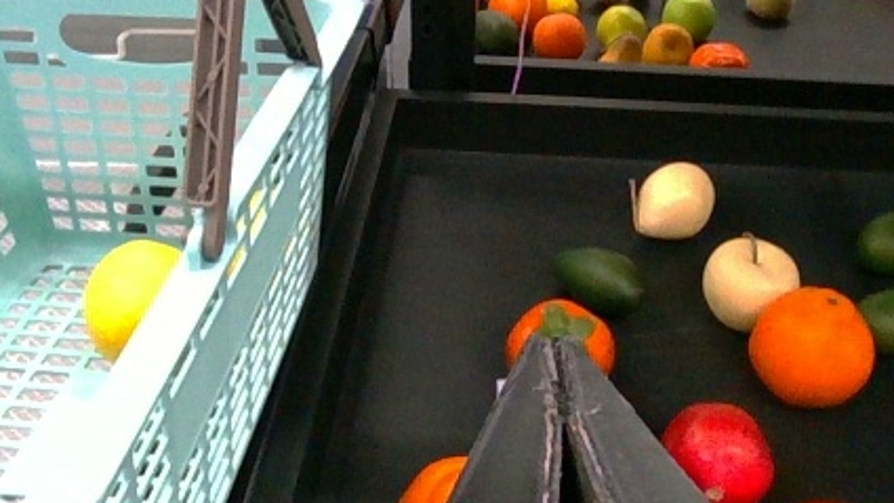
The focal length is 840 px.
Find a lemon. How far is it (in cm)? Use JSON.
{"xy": [125, 283], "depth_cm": 46.3}
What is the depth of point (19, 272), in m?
0.565
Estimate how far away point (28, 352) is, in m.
0.507
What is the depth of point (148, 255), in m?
0.481
